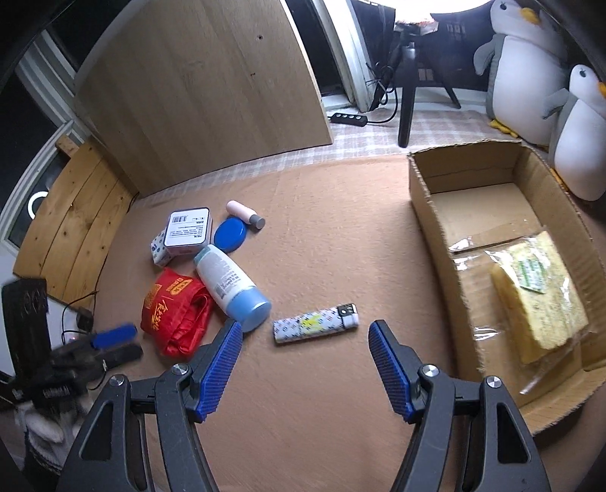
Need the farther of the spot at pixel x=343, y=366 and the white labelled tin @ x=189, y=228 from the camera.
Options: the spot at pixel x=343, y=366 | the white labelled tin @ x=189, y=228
the white labelled tin @ x=189, y=228
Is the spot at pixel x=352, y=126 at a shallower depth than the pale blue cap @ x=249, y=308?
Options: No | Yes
No
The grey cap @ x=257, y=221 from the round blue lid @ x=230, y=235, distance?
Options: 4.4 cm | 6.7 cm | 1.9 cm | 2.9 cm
4.4 cm
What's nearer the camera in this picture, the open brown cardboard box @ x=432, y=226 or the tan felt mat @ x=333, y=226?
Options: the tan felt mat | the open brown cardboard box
the open brown cardboard box
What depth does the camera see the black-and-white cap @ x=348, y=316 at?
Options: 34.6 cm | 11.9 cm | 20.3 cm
20.3 cm
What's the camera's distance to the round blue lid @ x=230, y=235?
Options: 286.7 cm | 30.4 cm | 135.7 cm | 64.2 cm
30.4 cm
